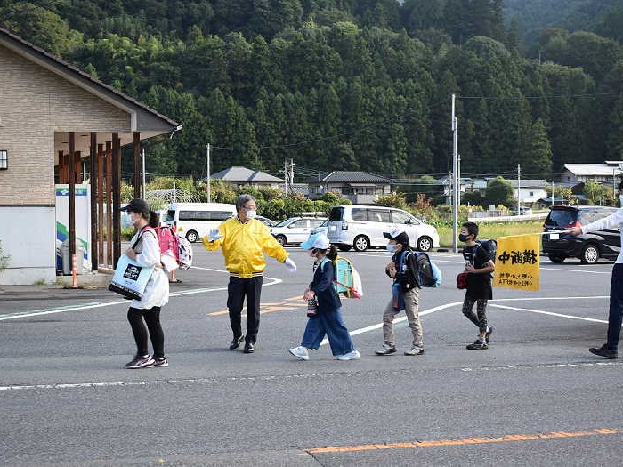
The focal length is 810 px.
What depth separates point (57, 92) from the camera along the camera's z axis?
18518 millimetres

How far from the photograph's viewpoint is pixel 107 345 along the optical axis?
977cm

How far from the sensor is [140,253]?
26.6 feet

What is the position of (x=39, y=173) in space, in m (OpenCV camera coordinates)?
(-6.19, -1.38, 18.25)

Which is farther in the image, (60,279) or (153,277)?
(60,279)

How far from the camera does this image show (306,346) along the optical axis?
8.87 m

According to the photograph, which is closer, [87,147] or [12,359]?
[12,359]

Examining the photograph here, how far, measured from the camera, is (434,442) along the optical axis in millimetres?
5565

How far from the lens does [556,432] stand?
230 inches

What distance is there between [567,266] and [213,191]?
5062 cm

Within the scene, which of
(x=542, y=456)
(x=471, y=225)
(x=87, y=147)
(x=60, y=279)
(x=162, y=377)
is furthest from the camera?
(x=87, y=147)

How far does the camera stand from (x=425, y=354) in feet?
30.4

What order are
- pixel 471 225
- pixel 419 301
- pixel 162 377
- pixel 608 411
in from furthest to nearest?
pixel 419 301 > pixel 471 225 > pixel 162 377 > pixel 608 411

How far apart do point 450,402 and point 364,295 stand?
952cm

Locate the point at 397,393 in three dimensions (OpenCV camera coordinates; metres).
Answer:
(0.76, 1.41, 7.10)

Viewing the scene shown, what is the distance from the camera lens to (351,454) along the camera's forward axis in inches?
206

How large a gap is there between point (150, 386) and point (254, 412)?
138cm

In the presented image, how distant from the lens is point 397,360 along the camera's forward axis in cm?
883

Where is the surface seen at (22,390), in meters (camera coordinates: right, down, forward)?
(-2.54, 1.38, 7.05)

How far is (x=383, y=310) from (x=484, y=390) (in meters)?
6.47

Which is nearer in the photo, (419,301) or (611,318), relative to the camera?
(611,318)

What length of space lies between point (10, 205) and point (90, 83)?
10.9 feet

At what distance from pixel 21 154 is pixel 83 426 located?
44.7 ft
